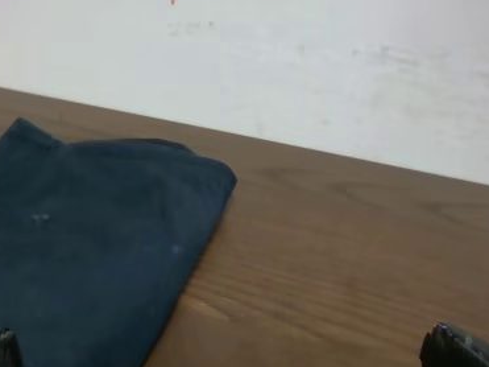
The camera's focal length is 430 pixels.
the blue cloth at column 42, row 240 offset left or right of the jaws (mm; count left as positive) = 127
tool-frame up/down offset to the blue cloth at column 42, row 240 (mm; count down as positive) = 89
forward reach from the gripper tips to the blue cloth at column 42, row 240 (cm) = 18.7
